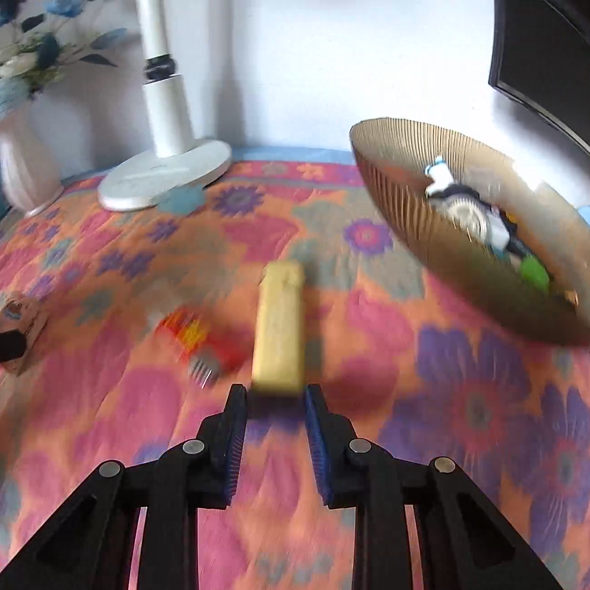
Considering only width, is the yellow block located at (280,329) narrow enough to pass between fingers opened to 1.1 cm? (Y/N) N.
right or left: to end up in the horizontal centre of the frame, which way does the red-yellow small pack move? right
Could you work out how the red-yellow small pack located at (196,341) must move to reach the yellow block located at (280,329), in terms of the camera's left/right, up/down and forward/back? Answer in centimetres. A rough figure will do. 4 right, 1 up, 0 forward
